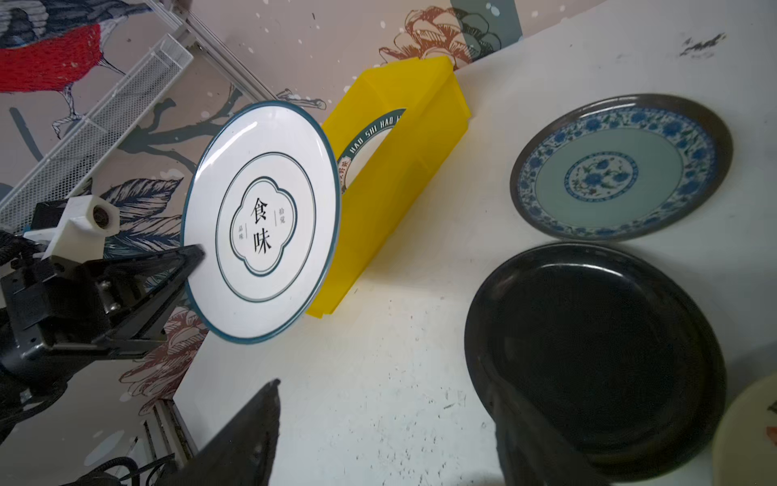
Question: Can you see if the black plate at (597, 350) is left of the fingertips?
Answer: No

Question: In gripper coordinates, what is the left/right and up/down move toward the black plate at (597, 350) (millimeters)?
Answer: right by 150, down by 65

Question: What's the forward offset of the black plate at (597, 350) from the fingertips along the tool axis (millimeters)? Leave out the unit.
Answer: 80

